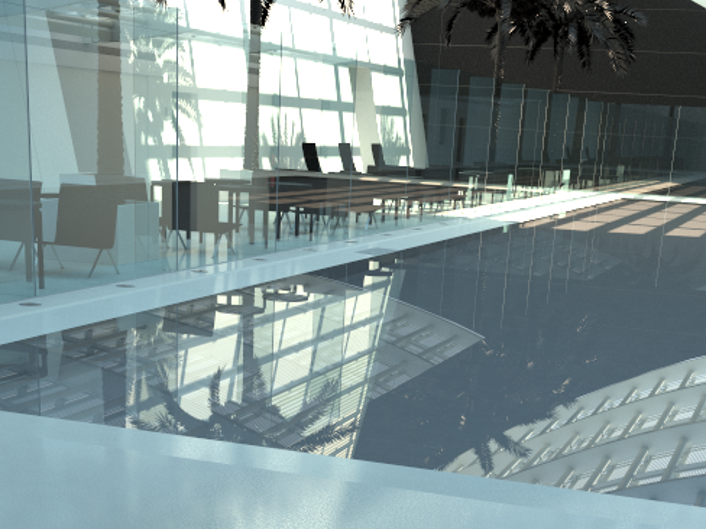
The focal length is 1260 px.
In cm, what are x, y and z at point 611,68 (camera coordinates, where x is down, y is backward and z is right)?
(-596, -4327, 820)

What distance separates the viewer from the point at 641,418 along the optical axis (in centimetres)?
813

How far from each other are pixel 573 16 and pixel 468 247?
21.2 meters

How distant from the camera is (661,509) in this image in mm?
5990

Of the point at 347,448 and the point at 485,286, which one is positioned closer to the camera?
the point at 347,448

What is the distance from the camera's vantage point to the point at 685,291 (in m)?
15.6

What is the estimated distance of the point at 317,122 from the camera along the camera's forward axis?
719 inches

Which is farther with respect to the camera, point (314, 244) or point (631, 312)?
point (314, 244)

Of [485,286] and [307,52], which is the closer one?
[485,286]

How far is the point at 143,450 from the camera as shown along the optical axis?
6.56 metres

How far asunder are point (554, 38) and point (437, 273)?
1902cm

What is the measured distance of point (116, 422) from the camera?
7248 mm

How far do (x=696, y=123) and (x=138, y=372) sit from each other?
3493cm

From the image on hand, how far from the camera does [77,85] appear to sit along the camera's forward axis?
12.4 meters

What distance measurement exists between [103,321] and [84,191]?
2035 millimetres

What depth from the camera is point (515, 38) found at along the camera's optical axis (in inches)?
1742

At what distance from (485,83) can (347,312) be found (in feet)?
50.5

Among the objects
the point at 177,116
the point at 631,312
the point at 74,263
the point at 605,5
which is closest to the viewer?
the point at 74,263

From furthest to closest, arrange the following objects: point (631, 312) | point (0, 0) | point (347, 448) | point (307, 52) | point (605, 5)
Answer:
point (605, 5), point (307, 52), point (631, 312), point (0, 0), point (347, 448)

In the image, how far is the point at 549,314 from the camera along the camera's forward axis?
12.9m

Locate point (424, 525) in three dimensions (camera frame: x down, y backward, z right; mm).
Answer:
(1105, -5415, 313)

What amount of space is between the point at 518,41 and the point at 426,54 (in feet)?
10.2

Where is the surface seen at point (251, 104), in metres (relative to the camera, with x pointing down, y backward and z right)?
(-1.82, -16.12, -1.22)
